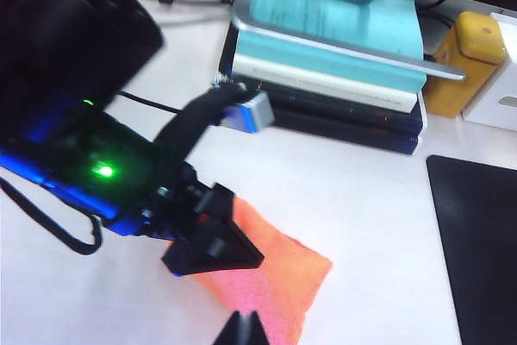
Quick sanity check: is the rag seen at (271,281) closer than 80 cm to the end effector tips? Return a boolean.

true

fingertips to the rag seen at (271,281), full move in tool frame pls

0.4 cm left, 22.4 cm down, 21.1 cm forward

